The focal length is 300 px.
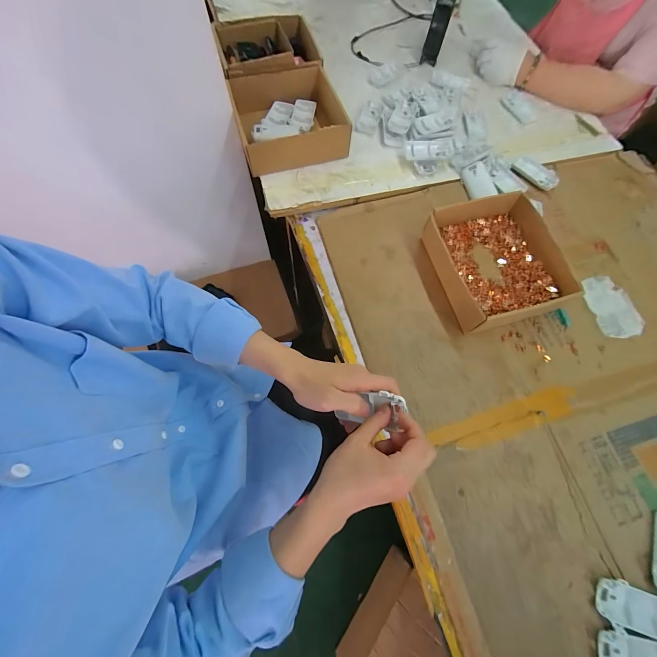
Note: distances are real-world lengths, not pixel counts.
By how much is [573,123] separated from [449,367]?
0.655 metres

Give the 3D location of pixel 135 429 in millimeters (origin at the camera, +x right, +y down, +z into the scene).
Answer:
(-202, 106, 310)

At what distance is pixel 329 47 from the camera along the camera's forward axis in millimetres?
713

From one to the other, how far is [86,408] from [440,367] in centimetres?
45.1

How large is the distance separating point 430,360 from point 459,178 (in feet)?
1.292

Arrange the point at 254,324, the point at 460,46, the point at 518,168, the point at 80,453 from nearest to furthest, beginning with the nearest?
the point at 80,453 → the point at 254,324 → the point at 518,168 → the point at 460,46

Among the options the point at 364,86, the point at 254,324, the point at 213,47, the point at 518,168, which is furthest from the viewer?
the point at 364,86

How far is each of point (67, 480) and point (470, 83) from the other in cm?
100.6

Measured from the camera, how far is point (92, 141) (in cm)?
58.6

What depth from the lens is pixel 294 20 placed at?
2.173 ft

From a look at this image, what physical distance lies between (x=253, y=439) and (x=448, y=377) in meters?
0.320

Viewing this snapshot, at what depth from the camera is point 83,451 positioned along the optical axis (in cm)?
24.5

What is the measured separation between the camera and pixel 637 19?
618 mm

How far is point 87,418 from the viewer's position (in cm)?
27.0

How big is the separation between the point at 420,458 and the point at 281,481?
0.899 ft

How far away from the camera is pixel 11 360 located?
22.8cm

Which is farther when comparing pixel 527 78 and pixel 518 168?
pixel 527 78

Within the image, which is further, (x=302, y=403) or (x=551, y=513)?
(x=551, y=513)

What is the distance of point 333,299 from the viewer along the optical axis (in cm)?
52.6

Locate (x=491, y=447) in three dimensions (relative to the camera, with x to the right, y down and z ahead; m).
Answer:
(0.237, 0.173, 0.431)

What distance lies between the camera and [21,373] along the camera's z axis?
0.761ft

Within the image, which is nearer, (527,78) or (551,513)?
(551,513)

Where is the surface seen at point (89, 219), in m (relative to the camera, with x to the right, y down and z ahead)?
(-0.564, -0.257, 0.699)
